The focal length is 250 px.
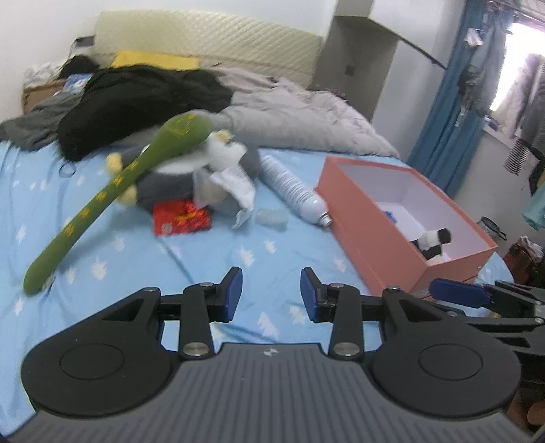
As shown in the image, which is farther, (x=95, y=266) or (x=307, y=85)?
(x=307, y=85)

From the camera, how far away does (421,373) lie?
4.5 centimetres

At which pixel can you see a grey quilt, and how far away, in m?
(300,116), 0.809 m

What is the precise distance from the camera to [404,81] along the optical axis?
68.61 inches

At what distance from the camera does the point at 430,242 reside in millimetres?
437

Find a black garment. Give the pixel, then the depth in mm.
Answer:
(136, 102), 526 mm

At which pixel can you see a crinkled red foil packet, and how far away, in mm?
[181,218], 414 mm

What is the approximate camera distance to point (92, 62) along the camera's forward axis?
4.039 ft

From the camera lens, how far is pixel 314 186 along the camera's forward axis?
0.646 m

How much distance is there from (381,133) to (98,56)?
242.3 centimetres

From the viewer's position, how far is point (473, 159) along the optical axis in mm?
1807

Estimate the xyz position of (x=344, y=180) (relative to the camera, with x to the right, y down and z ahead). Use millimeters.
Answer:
(141, -65, 479)

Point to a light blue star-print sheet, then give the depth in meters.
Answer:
[112,259], 0.327 meters

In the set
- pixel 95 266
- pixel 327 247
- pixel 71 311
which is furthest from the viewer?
pixel 327 247

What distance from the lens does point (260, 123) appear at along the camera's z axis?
729mm

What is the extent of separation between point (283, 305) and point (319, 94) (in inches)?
53.83

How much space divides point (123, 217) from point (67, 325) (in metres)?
0.228

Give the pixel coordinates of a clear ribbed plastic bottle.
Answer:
[293, 187]

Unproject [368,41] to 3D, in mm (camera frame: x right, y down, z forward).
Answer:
(853, -1528, 1756)

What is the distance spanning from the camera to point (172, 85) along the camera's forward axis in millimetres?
627

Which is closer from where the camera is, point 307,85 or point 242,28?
point 242,28

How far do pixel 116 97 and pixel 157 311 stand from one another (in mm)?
629

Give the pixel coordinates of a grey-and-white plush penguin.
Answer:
(204, 170)
